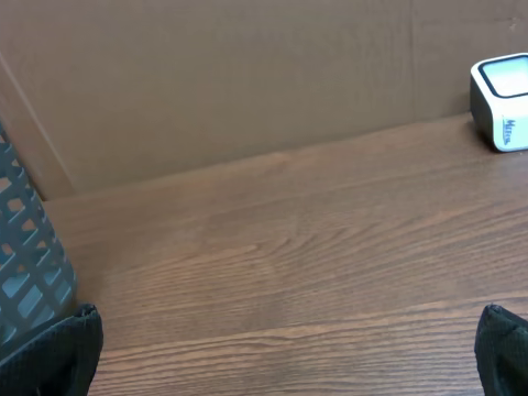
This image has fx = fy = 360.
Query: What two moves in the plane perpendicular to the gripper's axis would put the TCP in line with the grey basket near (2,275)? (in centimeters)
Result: left 21.6 and down 10.0
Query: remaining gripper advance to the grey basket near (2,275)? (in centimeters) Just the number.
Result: 14.7
